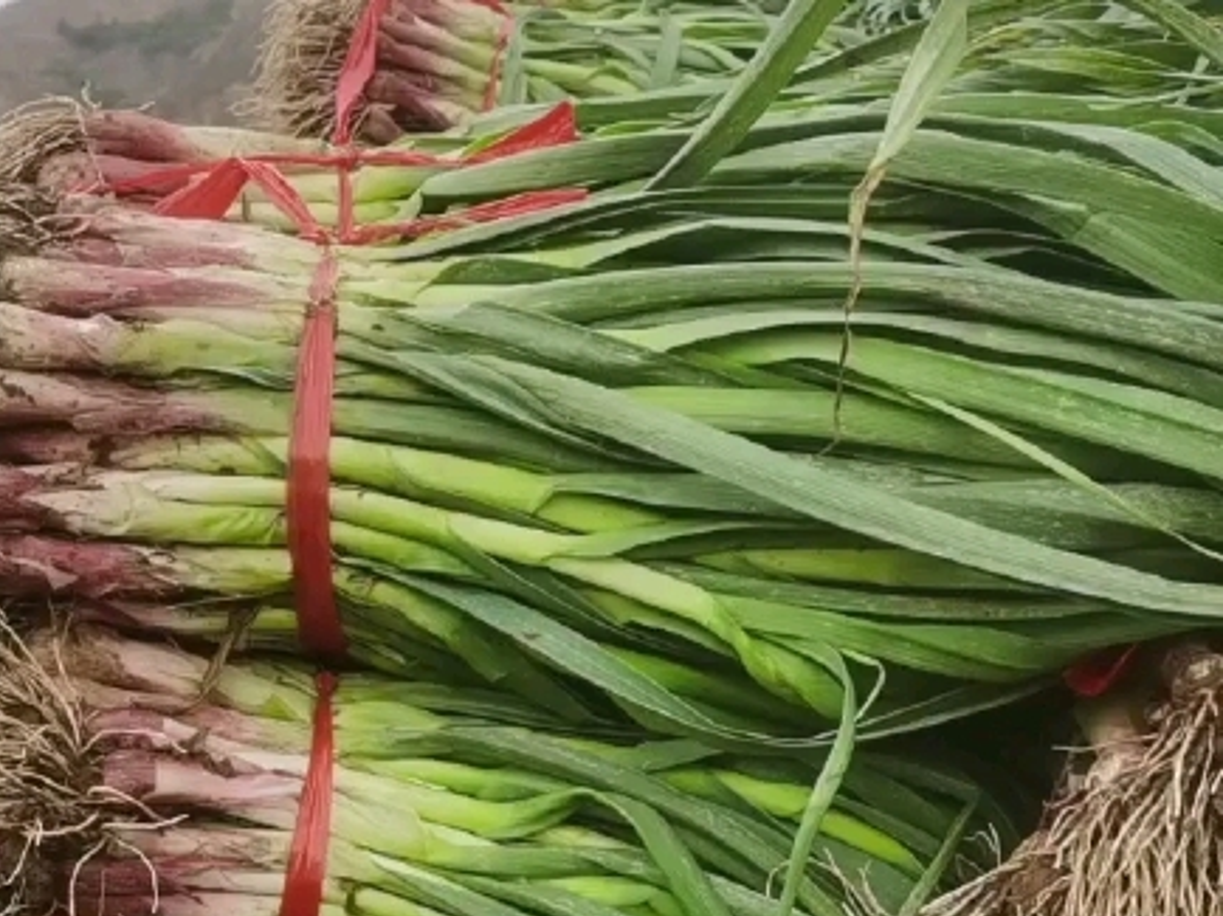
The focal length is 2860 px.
<question>How far is the bunch of scallion-like stalks at pixel (500, 906) located from the red ribbon binding at pixel (305, 872)?</question>
<answer>0.10 m</answer>
<question>Measure the straight-line distance from the spot at (1075, 821) to the red plastic strapping at pixel (314, 469).</question>
<answer>0.41 m</answer>
<question>i need the depth for the red ribbon binding at pixel (305, 872)</question>
<answer>1.44 m</answer>
<question>Range to the red plastic strapping at pixel (314, 469)?</question>
<answer>1.42 m</answer>
<question>Give me the depth of the bunch of scallion-like stalks at pixel (500, 906).</question>
<answer>1.42 m</answer>
<question>So how far away from us is the spot at (1196, 291) in this picture?</question>
<answer>1.32 m</answer>
<question>What's the distance from my viewpoint to the spot at (697, 198)?</question>
<answer>1.43 m</answer>
